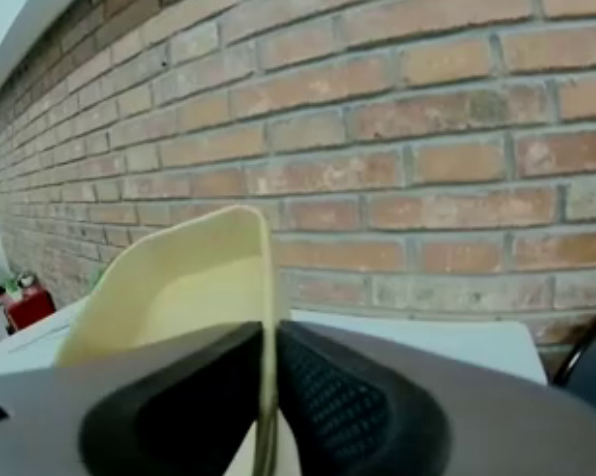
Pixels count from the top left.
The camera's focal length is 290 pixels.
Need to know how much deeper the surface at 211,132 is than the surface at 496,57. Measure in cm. Around 18.0cm.
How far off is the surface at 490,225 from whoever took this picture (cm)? Around 32.4cm.
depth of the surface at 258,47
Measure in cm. Around 34.6cm.
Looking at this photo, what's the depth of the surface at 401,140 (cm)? Around 32.9cm.
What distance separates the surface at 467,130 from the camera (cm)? Around 29.5cm.
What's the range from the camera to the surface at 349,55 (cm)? Around 31.1cm.
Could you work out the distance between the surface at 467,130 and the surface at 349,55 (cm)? Around 16.7cm.
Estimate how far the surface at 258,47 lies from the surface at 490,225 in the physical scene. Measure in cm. Around 38.3cm.
